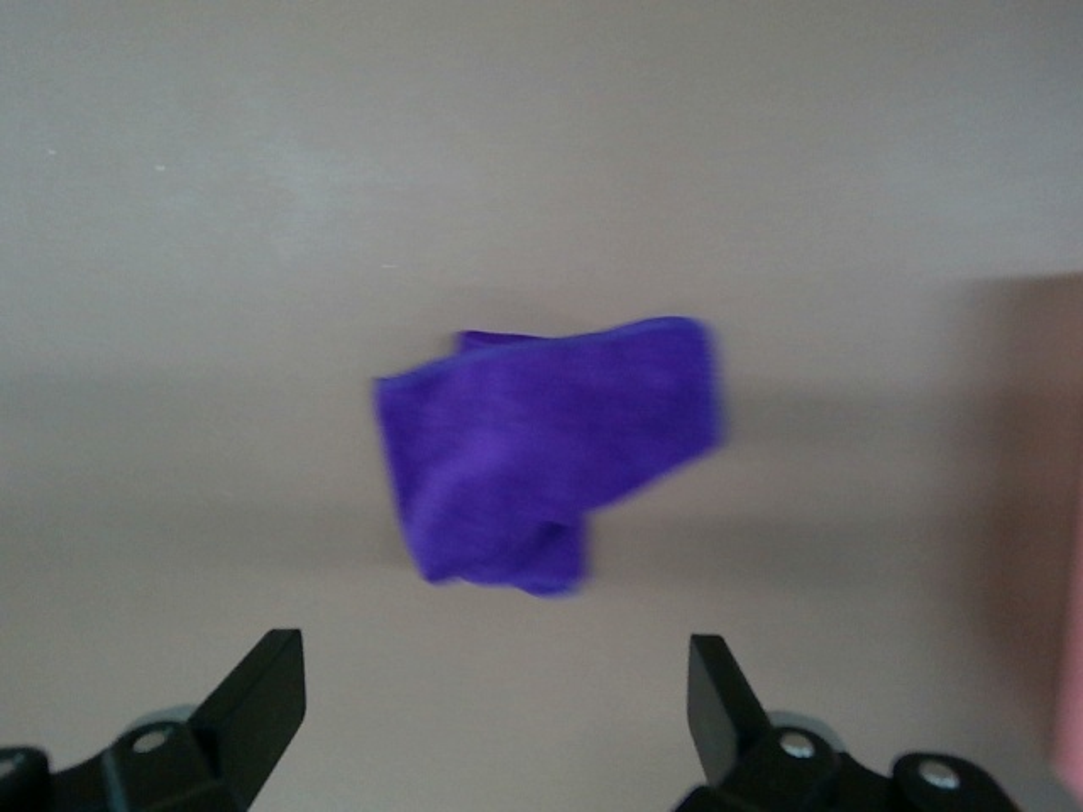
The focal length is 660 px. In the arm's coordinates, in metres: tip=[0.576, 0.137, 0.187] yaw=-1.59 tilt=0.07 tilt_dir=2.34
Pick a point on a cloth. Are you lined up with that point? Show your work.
Cloth: at (550, 450)
Where the gripper would land: (537, 472)
Gap right in the picture ≈ 0.007 m
Gap up in the picture ≈ 0.011 m
Picture right, in the arm's axes = (cos(yaw), sin(yaw)) = (cos(-1.59), sin(-1.59)) = (-0.019, -1.000)
Picture up, in the arm's axes = (-sin(yaw), cos(yaw)) = (1.000, -0.019)
Move = gap right * picture right + gap up * picture up = 0.007 * (-0.019, -1.000) + 0.011 * (1.000, -0.019) = (0.011, -0.007) m
New position = tip + move = (0.576, 0.137) + (0.011, -0.007) = (0.587, 0.130) m
Length of the move = sqrt(0.011^2 + (-0.007)^2) = 0.013 m
Lined up (within 0.02 m)? 0.013 < 0.02, so yes
